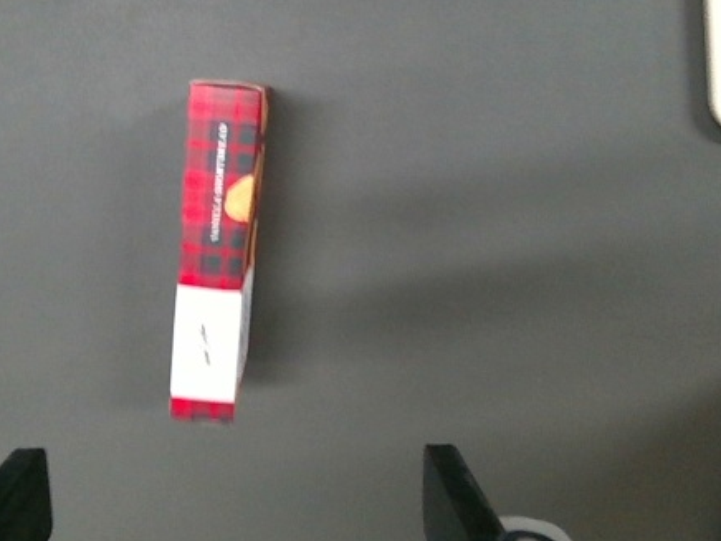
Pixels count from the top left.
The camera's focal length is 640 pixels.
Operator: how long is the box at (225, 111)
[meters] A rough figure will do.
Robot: 0.21 meters
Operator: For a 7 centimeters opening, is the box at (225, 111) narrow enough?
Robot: yes
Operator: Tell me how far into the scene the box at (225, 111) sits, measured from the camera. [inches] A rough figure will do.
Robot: 14 inches
